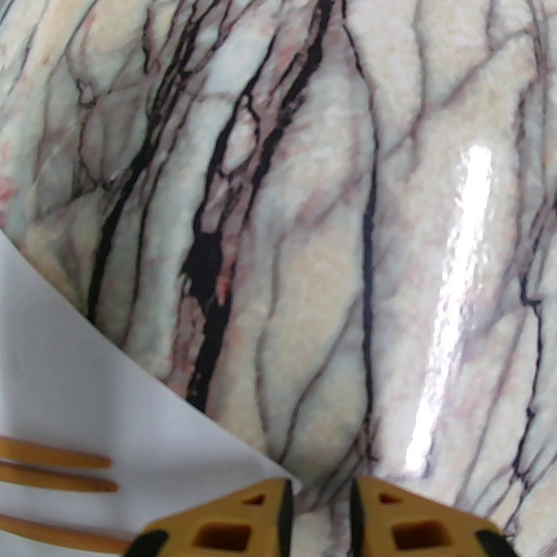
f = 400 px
To back the gripper away from the napkin seen at (64, 371) along the image's horizontal axis, should it move left or right?
Answer:
Right.
For moving the utensil handles seen at (41, 458) to the napkin seen at (64, 371), state the direction in the image: up or down.
Answer:
Up.
Which way do we move the utensil handles seen at (41, 458) to line it up with the gripper, right or left in the photo?
Answer:
Right.
